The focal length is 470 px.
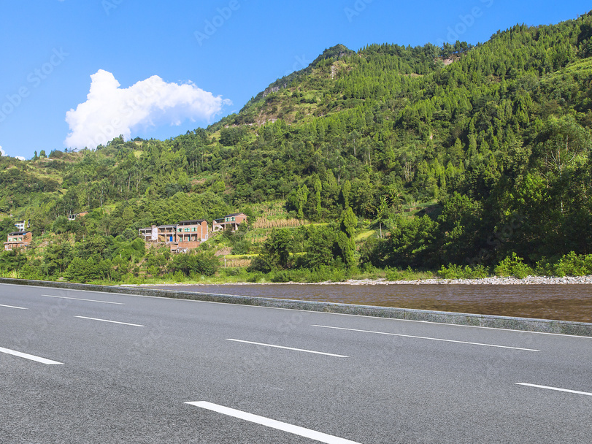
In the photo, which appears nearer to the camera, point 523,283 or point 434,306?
point 434,306

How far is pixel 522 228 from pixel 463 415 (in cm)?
4471

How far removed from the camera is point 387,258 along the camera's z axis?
5800 cm

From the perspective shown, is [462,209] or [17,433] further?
[462,209]

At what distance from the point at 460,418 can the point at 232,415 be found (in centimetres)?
215

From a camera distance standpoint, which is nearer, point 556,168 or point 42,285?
point 42,285

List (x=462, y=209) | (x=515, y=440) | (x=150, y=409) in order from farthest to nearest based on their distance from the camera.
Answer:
(x=462, y=209)
(x=150, y=409)
(x=515, y=440)

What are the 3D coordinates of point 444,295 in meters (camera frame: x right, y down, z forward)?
(10.12, 4.99, 31.48)

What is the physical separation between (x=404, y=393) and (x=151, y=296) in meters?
17.0

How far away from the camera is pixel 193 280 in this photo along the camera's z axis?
6168cm

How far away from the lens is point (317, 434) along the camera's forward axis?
392cm

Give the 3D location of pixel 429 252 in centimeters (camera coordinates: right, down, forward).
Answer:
(1553, 353, 5390)

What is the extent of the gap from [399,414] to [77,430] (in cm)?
287

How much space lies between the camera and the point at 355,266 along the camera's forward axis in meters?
57.3

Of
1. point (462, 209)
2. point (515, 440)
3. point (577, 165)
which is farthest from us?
point (462, 209)

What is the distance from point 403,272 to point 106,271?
43.6 metres

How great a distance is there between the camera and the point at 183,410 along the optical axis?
177 inches

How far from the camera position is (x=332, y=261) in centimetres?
5900

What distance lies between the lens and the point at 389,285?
43.9 metres

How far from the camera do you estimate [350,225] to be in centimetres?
7351

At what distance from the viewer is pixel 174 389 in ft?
17.3

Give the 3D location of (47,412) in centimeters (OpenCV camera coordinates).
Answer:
(-229, 176, 438)

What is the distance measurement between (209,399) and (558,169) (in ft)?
170
